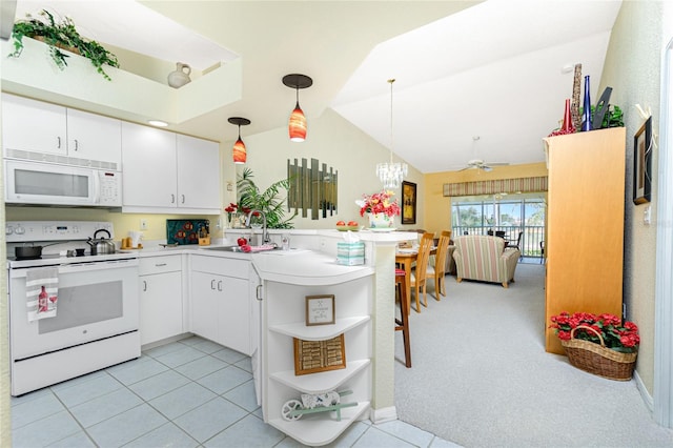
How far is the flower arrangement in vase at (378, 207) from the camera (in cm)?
234.4
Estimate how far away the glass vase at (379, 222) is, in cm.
233.4
